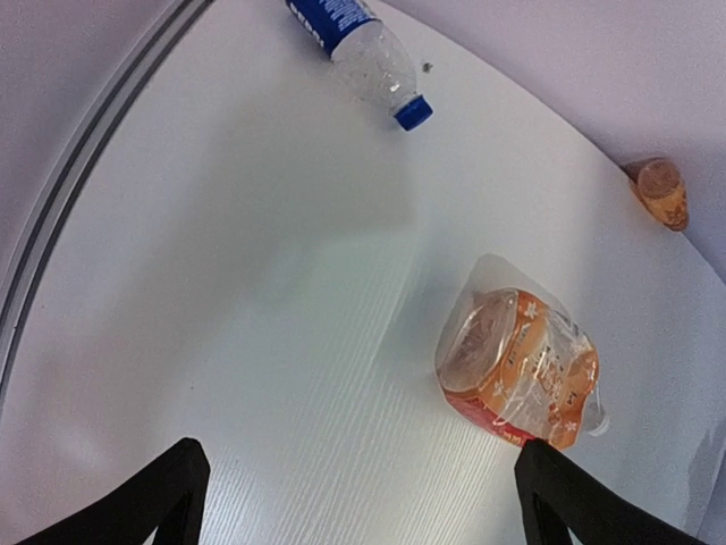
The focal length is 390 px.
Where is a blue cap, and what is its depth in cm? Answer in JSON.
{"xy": [416, 110], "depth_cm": 29.9}
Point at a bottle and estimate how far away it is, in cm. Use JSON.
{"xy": [371, 61], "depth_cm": 29.0}
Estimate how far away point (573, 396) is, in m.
0.305
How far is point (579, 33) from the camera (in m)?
0.296
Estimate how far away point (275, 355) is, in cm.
27.8
